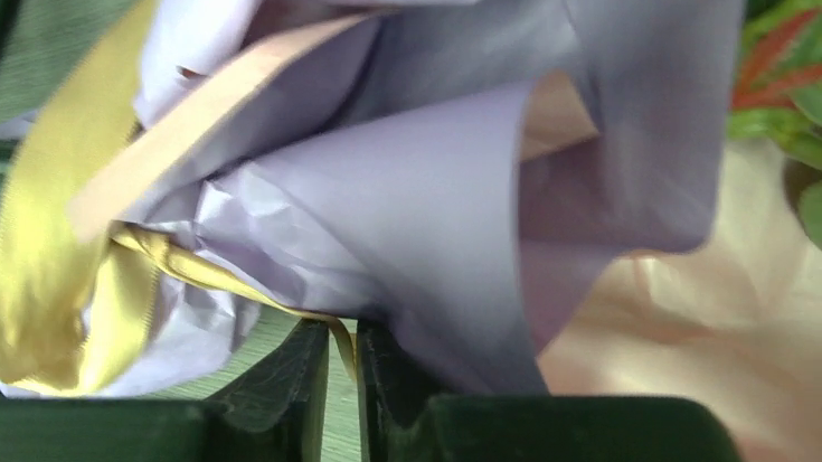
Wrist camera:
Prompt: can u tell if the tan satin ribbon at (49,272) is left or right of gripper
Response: left

